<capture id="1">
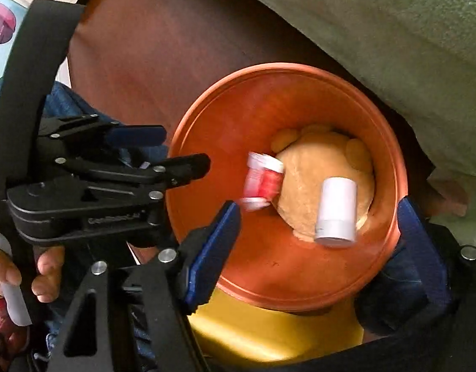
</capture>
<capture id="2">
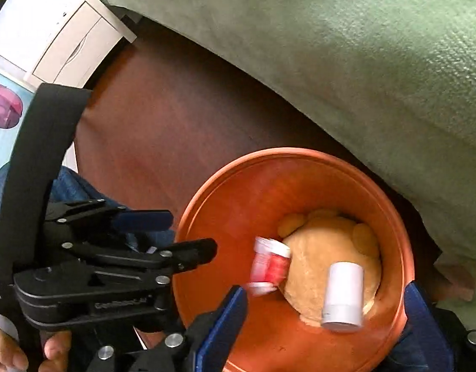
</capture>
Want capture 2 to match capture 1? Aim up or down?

down

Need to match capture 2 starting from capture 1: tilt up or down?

up

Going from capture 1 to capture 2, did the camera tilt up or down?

up

